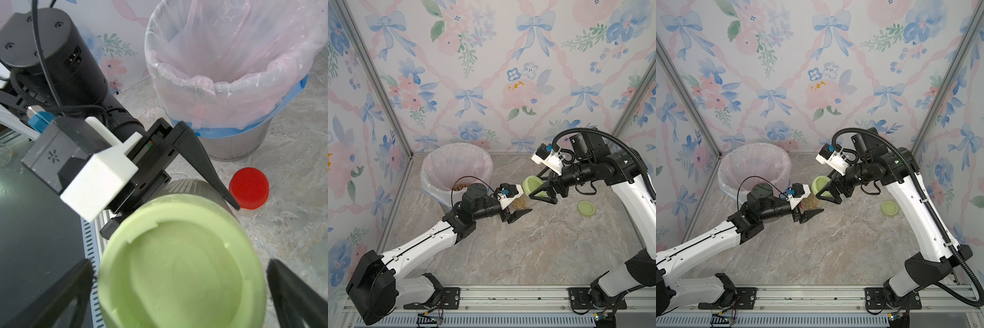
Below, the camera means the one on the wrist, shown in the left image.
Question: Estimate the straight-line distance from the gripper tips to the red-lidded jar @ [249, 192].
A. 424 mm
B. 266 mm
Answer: B

